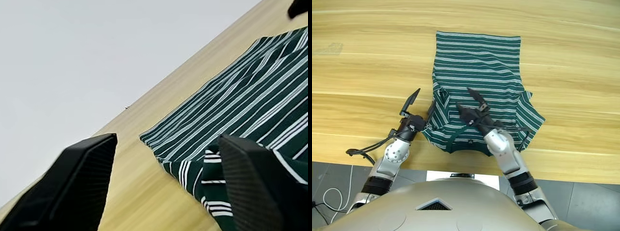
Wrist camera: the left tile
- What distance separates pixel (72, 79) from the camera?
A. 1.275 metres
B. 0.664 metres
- B
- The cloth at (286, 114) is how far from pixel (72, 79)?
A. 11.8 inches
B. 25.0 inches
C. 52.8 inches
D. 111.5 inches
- B
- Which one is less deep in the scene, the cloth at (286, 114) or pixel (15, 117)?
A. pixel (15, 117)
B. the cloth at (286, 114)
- B
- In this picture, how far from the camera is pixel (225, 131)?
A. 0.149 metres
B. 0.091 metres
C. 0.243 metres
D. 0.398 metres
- C
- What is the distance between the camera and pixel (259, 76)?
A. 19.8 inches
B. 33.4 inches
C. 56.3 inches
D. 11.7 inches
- D
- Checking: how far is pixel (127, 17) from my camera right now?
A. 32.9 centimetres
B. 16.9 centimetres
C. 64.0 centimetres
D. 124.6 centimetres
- C
